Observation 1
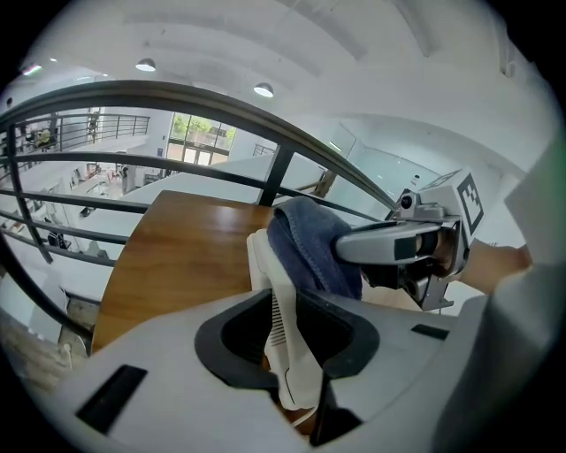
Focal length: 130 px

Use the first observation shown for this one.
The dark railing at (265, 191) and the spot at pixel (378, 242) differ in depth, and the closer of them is the spot at pixel (378, 242).
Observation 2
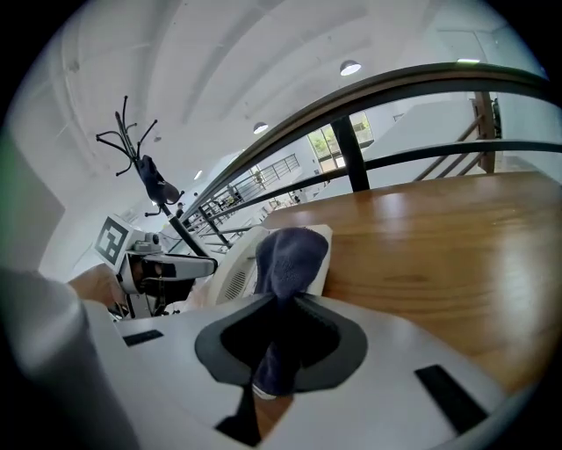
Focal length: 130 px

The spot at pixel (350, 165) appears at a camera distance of 38 centimetres.
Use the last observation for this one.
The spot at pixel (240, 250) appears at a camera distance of 20 centimetres.
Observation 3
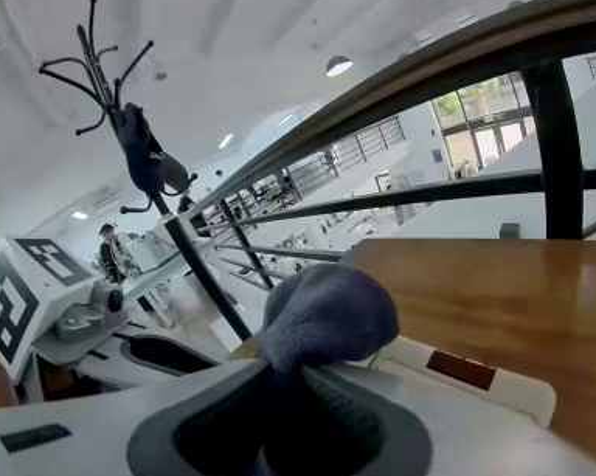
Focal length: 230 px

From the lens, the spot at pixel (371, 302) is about 11 centimetres away.
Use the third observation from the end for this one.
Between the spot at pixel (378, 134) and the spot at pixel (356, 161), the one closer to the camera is the spot at pixel (378, 134).
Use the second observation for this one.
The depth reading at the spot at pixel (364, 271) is 16 centimetres.
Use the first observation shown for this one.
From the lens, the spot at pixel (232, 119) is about 31 centimetres away.
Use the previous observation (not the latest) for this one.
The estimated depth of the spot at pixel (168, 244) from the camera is 155 centimetres.
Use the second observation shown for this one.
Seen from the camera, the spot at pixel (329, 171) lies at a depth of 44 centimetres.
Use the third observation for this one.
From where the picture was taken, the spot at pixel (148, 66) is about 322 centimetres away.
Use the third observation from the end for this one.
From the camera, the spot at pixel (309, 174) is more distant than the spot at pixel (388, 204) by 182 centimetres.
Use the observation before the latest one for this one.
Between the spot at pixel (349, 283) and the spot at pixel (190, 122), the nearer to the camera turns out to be the spot at pixel (349, 283).
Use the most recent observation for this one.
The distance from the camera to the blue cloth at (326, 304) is 11 centimetres.
